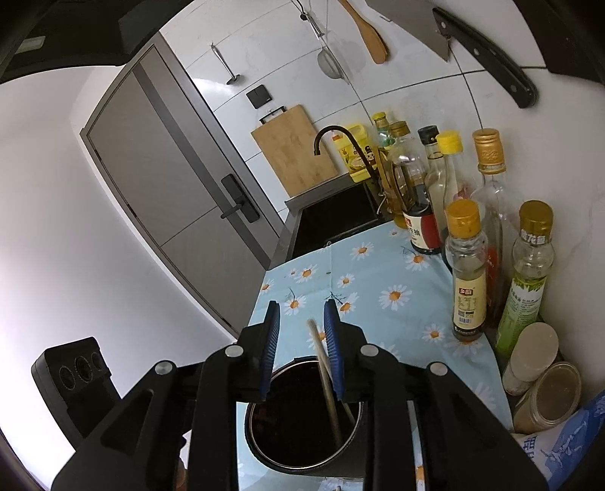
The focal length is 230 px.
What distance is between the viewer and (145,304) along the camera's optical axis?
1.238 metres

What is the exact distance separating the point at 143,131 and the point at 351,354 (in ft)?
4.715

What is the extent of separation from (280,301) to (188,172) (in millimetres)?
934

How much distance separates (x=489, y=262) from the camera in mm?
191

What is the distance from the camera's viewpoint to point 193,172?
3.574 feet

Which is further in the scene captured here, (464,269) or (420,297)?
(420,297)

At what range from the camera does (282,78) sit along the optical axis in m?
0.794

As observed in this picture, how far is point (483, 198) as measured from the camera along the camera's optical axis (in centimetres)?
17.0

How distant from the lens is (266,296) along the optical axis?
24.26 inches

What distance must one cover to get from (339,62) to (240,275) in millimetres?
1299

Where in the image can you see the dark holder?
(303, 459)

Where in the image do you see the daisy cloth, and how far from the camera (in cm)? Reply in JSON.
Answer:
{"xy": [382, 272], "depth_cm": 46.2}

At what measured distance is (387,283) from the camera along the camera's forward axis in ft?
1.410

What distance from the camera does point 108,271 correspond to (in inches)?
41.52

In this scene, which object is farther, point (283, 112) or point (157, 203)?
point (157, 203)

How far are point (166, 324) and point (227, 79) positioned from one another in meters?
1.492

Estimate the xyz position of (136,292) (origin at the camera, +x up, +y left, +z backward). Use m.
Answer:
(-0.273, 1.051, -1.205)

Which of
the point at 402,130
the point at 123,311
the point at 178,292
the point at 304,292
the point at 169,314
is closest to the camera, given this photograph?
the point at 402,130

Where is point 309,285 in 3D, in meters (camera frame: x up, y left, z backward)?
(-0.085, -0.024, -0.558)
